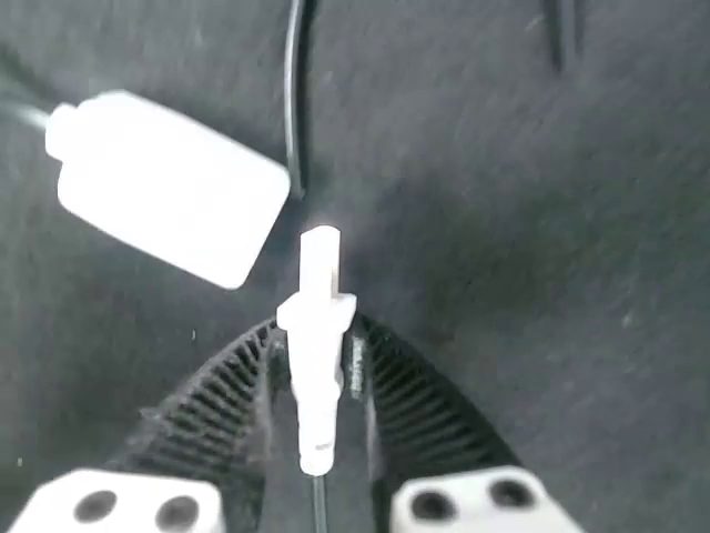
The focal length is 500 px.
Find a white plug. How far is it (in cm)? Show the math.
Location: (169, 185)
Edges: (46, 124), (266, 235)
Apparent size = √((266 − 46)² + (235 − 124)²) = 246 px
True size ≈ 6.0 cm
Distance from the camera = focal length × true size ÷ apparent size = 500 × 6.0 ÷ 246 = 12.2 cm
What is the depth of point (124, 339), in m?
0.163
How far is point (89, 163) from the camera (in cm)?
11.9
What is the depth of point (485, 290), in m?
0.150
